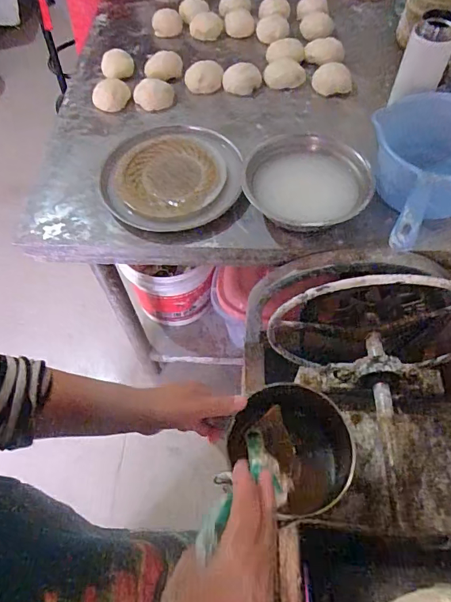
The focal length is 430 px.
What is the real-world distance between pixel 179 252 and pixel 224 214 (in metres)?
0.093

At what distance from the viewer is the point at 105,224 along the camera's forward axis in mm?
672

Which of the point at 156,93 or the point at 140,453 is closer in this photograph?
the point at 156,93

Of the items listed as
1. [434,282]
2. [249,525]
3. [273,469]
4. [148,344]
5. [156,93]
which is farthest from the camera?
[148,344]

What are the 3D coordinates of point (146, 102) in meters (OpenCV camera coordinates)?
(-0.159, -0.398, 0.836)

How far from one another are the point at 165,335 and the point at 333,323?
2.276 feet

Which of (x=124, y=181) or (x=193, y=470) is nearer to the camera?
(x=124, y=181)

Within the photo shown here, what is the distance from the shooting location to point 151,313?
1.242 meters

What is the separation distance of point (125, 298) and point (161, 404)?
1.943 feet

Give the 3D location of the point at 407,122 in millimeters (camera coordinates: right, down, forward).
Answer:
(282, -278, 670)

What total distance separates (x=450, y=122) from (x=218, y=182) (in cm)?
36.6

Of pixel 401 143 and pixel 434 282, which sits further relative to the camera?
pixel 401 143

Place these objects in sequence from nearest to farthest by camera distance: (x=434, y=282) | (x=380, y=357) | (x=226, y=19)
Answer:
(x=434, y=282), (x=380, y=357), (x=226, y=19)

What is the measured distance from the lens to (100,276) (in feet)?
2.810

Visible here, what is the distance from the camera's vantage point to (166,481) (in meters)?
1.317

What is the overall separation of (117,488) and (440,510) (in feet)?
3.263

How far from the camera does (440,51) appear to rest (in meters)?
0.661

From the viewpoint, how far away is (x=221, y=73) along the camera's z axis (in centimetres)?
83.2

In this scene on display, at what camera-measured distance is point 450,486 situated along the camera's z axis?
59.4 centimetres

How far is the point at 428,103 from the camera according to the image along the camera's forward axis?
0.652 m

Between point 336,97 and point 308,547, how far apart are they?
30.45 inches

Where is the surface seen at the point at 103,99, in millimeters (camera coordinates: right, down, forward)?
(-244, -402, 828)

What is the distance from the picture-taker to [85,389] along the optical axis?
0.445 m
